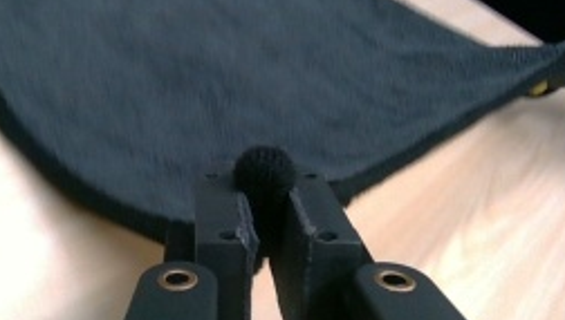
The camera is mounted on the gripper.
Measured from the camera, the spot at (63, 39) is 10 inches away.
Of the spot at (209, 70) and the spot at (39, 160), nearest the camera position is the spot at (39, 160).
The spot at (465, 193) appears at a camera distance of 12 inches.
